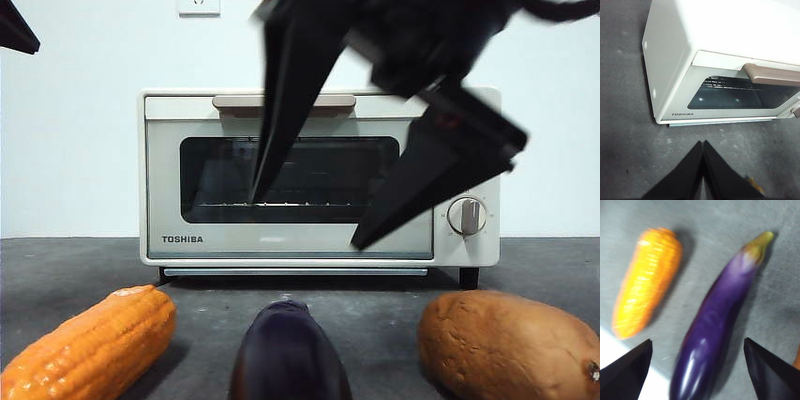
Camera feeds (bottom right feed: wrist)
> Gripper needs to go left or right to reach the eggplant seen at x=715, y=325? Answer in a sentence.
From the hand's current position, the eggplant seen at x=715, y=325 is to the right.
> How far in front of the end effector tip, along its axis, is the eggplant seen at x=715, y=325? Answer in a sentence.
The forward distance from the fingertips along the gripper's pointing direction to the eggplant seen at x=715, y=325 is 0.046 meters.
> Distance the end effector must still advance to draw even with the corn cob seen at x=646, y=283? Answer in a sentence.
Counting only the direction the gripper points, the corn cob seen at x=646, y=283 is ahead of the jaw tips by 0.092 meters.
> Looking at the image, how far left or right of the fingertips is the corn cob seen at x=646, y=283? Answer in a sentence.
Seen from the wrist camera, the corn cob seen at x=646, y=283 is offset from the fingertips by 0.056 meters left.
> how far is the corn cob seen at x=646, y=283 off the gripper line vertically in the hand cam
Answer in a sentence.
In the eye-in-hand camera, the up/down gap between the gripper's aim and the corn cob seen at x=646, y=283 is 0.014 meters up.
